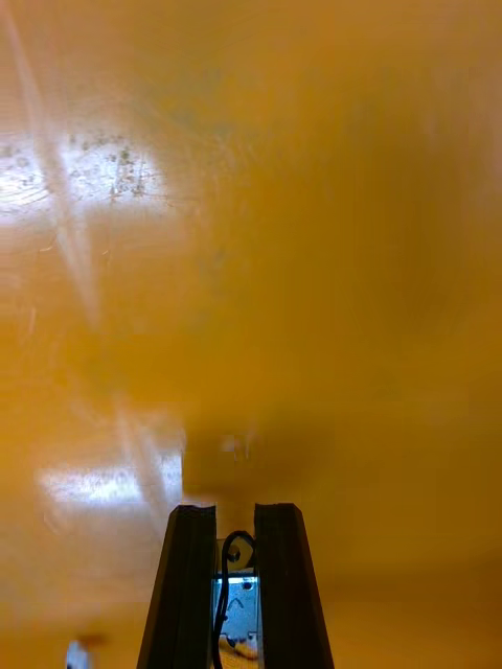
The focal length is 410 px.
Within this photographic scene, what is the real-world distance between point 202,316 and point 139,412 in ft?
0.096

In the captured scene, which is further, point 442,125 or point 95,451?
point 95,451

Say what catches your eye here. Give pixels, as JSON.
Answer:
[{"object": "black cable", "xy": [223, 571]}]

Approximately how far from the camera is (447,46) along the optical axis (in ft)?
0.255

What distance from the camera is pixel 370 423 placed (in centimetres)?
10.4

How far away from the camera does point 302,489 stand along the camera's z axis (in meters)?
0.110

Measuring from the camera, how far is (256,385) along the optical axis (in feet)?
0.326

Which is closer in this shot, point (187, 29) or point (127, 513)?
point (187, 29)

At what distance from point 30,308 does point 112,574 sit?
0.266ft

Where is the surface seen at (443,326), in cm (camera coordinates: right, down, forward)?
(4.8, 0.1, 9.6)

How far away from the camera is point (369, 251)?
9.0 cm

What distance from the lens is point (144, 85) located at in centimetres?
7.8

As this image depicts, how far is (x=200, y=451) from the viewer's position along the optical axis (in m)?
0.105

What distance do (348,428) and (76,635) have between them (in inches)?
4.21

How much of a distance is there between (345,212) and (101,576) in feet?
0.392

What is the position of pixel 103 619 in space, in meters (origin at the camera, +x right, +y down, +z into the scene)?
(-0.042, 0.090, 0.124)

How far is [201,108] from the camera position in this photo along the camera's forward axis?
0.080 metres
